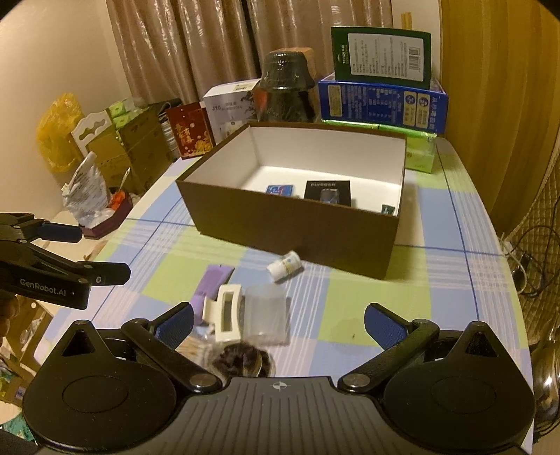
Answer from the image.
What is the distance between the camera and point [261, 212]? Answer in a sentence.
It's 35.2 centimeters away.
Compute the depth of point [356, 150] in camera coordinates. Tell me briefly.
47.2 centimeters.
Need to know if point [224, 306] is further from the camera than point [149, 66]. (yes/no)
no
What's the z-distance of point [91, 56] from the camera? Tell me briefly.
109.6 centimeters.
Which one is more distant from the lens: point [190, 88] or point [317, 281]? Answer in a sentence.
It would be point [190, 88].
Distance, point [261, 212] to point [91, 56]? Tell me briefly.
Roughly 192.0 centimeters in a straight line.
If you measured straight from point [149, 66] to point [356, 150] with a ruler, what would you get? Tell me briefly.
170.1 centimeters
How far from point [317, 281] is point [190, 88]? Tell me briefly.
Around 156.3 centimeters.
